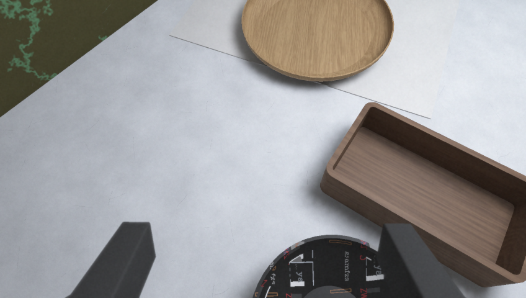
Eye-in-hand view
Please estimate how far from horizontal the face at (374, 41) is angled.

21 deg

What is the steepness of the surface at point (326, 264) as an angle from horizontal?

42 deg

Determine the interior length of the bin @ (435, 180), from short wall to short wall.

19.4cm

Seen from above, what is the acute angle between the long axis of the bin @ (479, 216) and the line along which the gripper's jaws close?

34 deg

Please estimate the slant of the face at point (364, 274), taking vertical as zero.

47 deg

